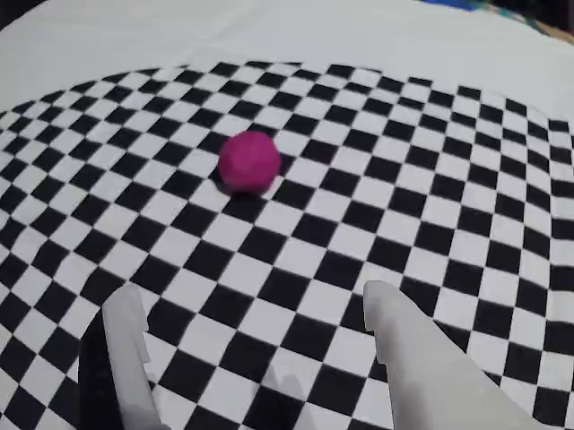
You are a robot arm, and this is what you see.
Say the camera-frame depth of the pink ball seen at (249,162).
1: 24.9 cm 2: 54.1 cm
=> 1
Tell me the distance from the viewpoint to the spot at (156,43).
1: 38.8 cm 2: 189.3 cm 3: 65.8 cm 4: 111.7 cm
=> 1
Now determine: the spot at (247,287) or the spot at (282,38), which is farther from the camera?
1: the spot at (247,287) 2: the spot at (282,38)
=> 2
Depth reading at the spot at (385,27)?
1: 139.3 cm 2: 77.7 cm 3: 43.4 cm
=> 3
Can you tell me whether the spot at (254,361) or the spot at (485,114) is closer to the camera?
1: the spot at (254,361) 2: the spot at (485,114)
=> 1
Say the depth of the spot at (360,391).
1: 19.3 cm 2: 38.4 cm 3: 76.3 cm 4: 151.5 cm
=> 1
